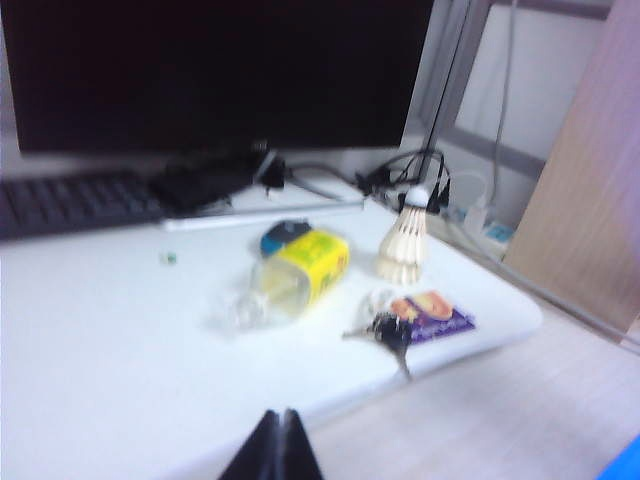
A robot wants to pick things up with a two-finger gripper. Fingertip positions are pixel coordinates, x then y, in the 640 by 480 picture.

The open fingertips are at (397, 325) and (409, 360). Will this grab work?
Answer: Yes

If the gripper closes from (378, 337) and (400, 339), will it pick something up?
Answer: No

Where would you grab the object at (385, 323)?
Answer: [[354, 324], [424, 349]]

